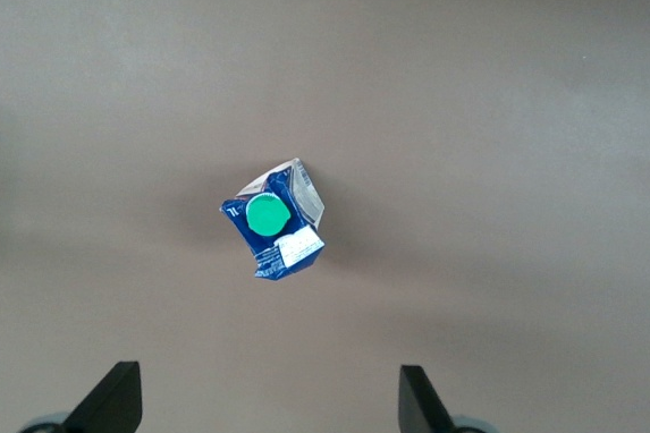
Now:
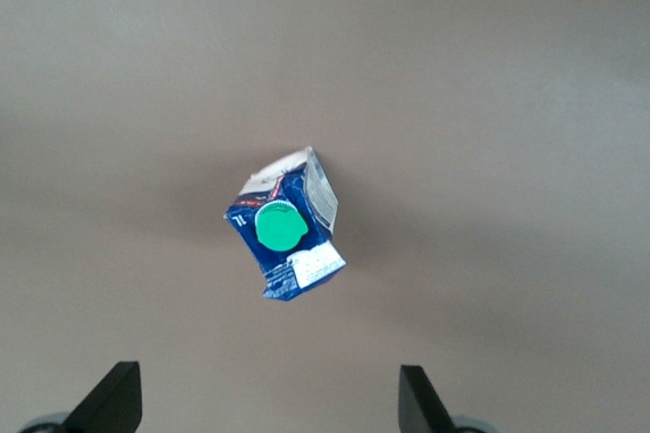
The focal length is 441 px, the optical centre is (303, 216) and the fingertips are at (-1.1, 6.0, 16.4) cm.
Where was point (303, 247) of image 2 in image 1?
[287, 231]
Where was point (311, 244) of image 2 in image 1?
[294, 228]
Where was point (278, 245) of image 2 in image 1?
[266, 231]
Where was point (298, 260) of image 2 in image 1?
[284, 243]
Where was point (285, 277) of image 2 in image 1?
[273, 259]
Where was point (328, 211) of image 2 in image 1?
[314, 211]
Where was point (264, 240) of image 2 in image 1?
[254, 227]
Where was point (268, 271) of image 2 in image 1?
[258, 253]
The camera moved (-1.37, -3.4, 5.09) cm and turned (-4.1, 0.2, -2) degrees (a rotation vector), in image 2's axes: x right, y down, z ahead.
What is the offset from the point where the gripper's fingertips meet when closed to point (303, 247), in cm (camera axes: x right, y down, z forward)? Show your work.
In image 1: (287, 231)
Lens distortion: small
With the camera's turn undone = (287, 231) rotated by (4.1, -0.2, 2) degrees = (285, 199)
Parallax in y = 199 - 247 = -48 px
Pixels from centre = 199 - 216 = -17 px
Depth = (focal length * move down - pixels from centre * move ahead) / parallax = (441 * (-3.4) - (-17) * 5.09) / (-48) = (-1499.4 - (-86.53)) / (-48) = -1412.87 / (-48) = 29.4 cm
Right of the camera = (x - centre x) * depth / focal length = (303 - 303) * 29.4 / 441 = 0.0 cm
Down from the camera = (y - centre y) * depth / focal length = (247 - 216) * 29.4 / 441 = 2.1 cm
From the fingertips = (right, down, depth) - fingertips = (0.0, 2.1, 29.4) - (-1.1, 6.0, 16.4) = (1.1, -3.9, 13.0) cm
Between the fingers? no
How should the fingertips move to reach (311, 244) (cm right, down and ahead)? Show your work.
In image 1: (294, 228)
Lens distortion: small
With the camera's turn undone = (294, 228) rotated by (4.1, -0.2, 2) degrees = (293, 196)
Parallax in y = 196 - 244 = -48 px
Pixels from centre = 196 - 216 = -20 px
Depth = (focal length * move down - pixels from centre * move ahead) / parallax = (441 * (-3.4) - (-20) * 5.09) / (-48) = (-1499.4 - (-101.8)) / (-48) = -1397.6 / (-48) = 29.1 cm
Right of the camera = (x - centre x) * depth / focal length = (311 - 303) * 29.1 / 441 = 0.5 cm
Down from the camera = (y - centre y) * depth / focal length = (244 - 216) * 29.1 / 441 = 1.8 cm
From the fingertips = (right, down, depth) - fingertips = (0.5, 1.8, 29.1) - (-1.1, 6.0, 16.4) = (1.6, -4.2, 12.7) cm
Between the fingers? no
